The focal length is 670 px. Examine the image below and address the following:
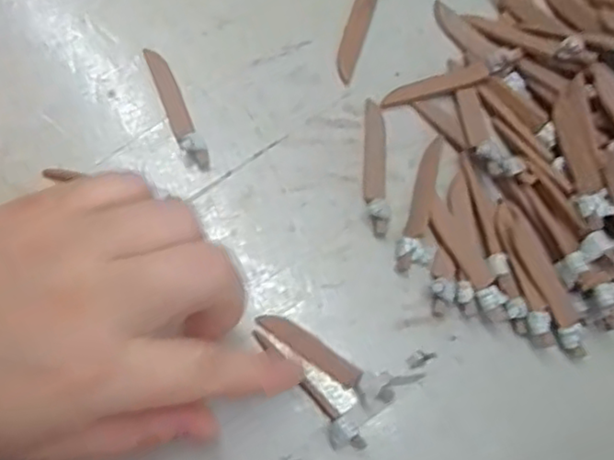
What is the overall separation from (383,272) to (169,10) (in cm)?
14.8

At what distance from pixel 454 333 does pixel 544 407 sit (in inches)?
1.72

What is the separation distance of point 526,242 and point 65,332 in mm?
179

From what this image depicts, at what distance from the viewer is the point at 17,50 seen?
28.5 cm

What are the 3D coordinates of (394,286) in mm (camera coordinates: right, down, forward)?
(35, 23, 276)

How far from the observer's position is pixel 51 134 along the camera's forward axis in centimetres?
27.8

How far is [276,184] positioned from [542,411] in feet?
0.455

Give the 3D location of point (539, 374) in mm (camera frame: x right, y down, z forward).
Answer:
(90, 57, 272)

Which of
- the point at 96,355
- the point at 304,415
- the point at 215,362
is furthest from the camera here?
the point at 304,415

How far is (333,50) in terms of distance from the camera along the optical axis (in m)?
0.298

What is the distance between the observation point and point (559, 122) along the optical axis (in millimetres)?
285

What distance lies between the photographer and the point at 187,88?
11.36 inches

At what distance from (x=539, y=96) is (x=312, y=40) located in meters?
0.098

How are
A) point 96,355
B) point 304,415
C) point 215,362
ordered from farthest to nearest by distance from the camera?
1. point 304,415
2. point 215,362
3. point 96,355

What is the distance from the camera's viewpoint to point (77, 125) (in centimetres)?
28.1

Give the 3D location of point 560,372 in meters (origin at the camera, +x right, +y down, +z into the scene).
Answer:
(0.098, 0.056, 0.272)

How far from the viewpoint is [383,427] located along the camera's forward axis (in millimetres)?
262

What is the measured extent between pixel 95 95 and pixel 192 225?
108mm

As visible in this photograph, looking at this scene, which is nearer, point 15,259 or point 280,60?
point 15,259

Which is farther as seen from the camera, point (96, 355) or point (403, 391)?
point (403, 391)

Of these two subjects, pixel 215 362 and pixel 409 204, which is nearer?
pixel 215 362

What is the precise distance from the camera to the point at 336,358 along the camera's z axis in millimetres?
263

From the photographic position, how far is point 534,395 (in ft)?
0.887
